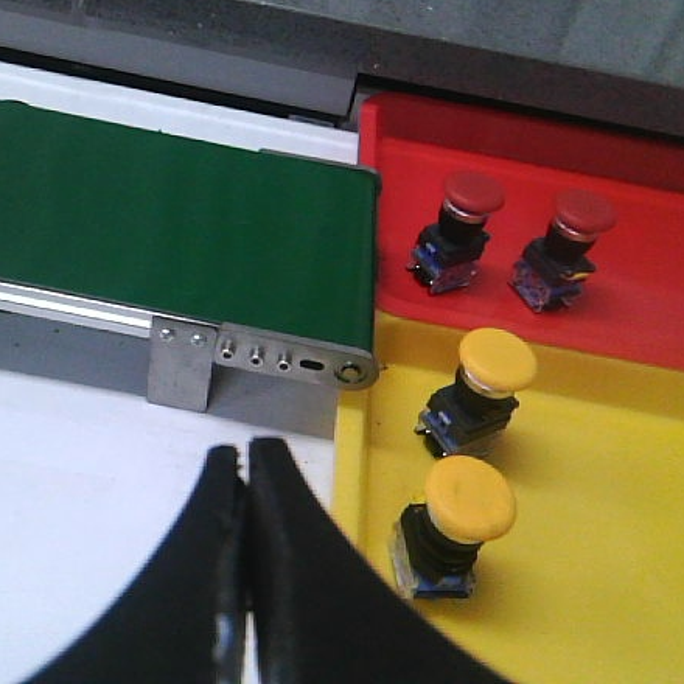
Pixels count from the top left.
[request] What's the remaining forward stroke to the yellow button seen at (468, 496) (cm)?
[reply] The axial distance from the jaws to the yellow button seen at (468, 496) is 17 cm.
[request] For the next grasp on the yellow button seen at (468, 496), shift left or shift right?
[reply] To reach the yellow button seen at (468, 496), the hand has to go right.
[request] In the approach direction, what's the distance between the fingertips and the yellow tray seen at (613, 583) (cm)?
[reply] The approach-axis offset between the TCP and the yellow tray seen at (613, 583) is 21 cm.
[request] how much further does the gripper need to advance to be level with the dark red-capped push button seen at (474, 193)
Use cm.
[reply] The fingertips would draw even with the dark red-capped push button seen at (474, 193) after a forward move of 36 cm.
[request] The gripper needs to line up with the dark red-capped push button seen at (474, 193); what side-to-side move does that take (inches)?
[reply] The lateral shift required before the jaws line up with the dark red-capped push button seen at (474, 193) is 5 in to the right.
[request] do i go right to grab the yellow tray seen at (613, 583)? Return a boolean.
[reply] True
